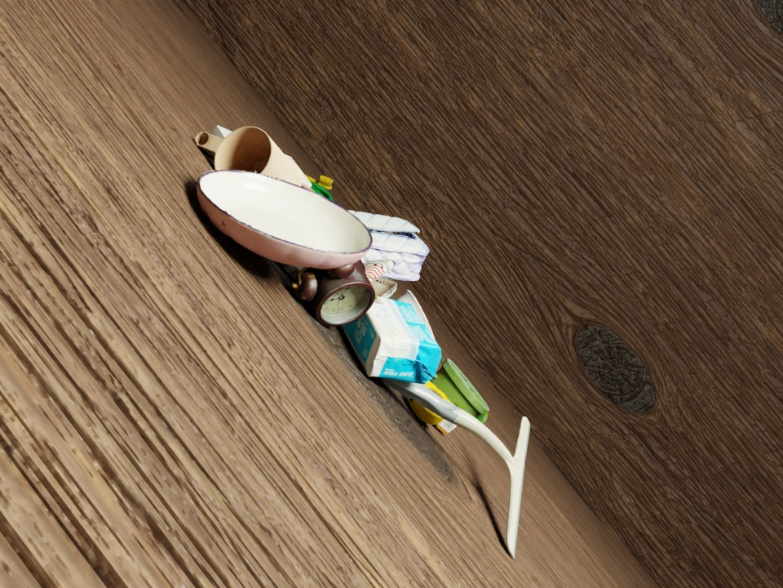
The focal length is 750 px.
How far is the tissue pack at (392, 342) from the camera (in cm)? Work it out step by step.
Opposite edges: (377, 298), (420, 383)
True span ≈ 11.9 cm
Span in the image = √((420 − 377)² + (383 − 298)²) = 95 px
Depth = focal length × true span ÷ span in the image = 750 × 11.9 ÷ 95 = 93.9 cm
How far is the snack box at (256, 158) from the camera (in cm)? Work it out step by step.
Opposite edges: (214, 163), (311, 184)
True span ≈ 15.5 cm
Span in the image = √((311 − 214)² + (184 − 163)²) = 99 px
Depth = focal length × true span ÷ span in the image = 750 × 15.5 ÷ 99 = 117.4 cm
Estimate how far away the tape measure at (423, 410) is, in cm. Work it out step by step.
Opposite edges: (410, 399), (436, 425)
True span ≈ 4.9 cm
Span in the image = √((436 − 410)² + (425 − 399)²) = 37 px
Depth = focal length × true span ÷ span in the image = 750 × 4.9 ÷ 37 = 99.3 cm
